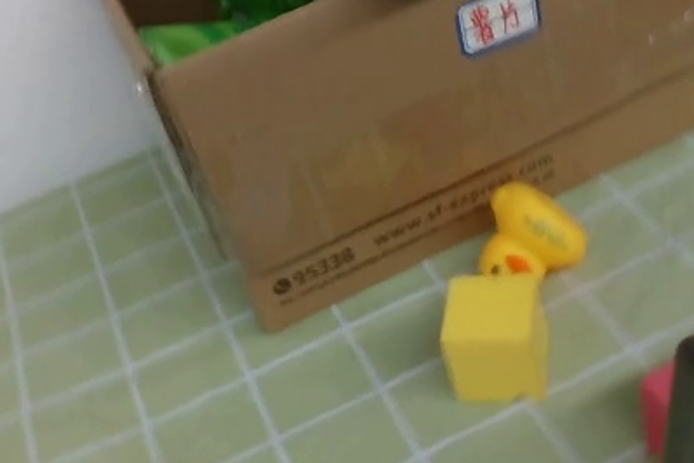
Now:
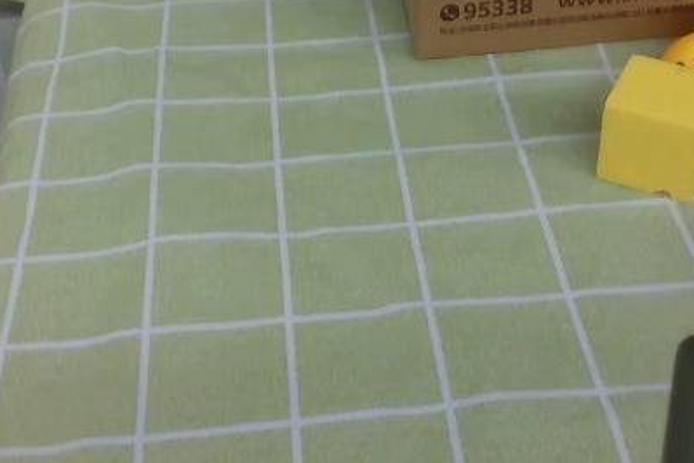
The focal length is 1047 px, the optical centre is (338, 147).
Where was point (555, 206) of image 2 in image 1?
[431, 446]
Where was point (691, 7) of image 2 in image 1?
[488, 206]
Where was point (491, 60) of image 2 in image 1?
[335, 309]
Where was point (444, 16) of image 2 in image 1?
[278, 291]
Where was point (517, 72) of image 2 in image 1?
[361, 315]
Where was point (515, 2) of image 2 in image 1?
[337, 256]
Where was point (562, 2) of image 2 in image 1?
[378, 240]
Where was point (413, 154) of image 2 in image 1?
[290, 436]
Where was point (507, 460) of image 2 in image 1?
out of view
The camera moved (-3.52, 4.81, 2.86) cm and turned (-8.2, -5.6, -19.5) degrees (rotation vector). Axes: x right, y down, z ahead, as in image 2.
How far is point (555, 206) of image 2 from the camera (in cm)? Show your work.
Same point in image 1: (431, 446)
Lens distortion: small
With the camera's turn undone = (431, 446) rotated by (8.2, 5.6, 19.5) degrees = (450, 324)
Disparity in y = 324 − 206 = 118 px
Pixels from centre = 324 − 147 = 177 px
Depth = (focal length × move down − pixels from centre × move ahead) ÷ disparity = (1047 × 4.81 − 177 × 2.86) ÷ 118 = (5036.07 − 506.22) ÷ 118 = 4529.85 ÷ 118 = 38.4 cm
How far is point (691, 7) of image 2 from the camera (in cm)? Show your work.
Same point in image 1: (488, 206)
Lens distortion: small
With the camera's turn undone = (488, 206) rotated by (8.2, 5.6, 19.5) degrees = (589, 123)
Disparity in y = 123 − 7 = 116 px
Pixels from centre = 123 − 147 = -24 px
Depth = (focal length × move down − pixels from centre × move ahead) ÷ disparity = (1047 × 4.81 − (-24) × 2.86) ÷ 116 = (5036.07 − (-68.64)) ÷ 116 = 5104.71 ÷ 116 = 44.0 cm
